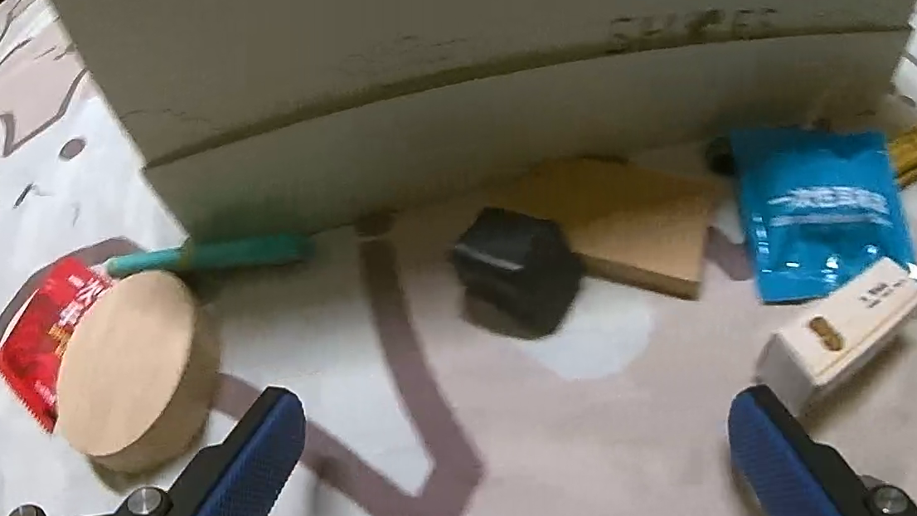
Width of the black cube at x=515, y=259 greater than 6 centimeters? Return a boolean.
False
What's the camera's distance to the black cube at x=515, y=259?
12.9 centimeters
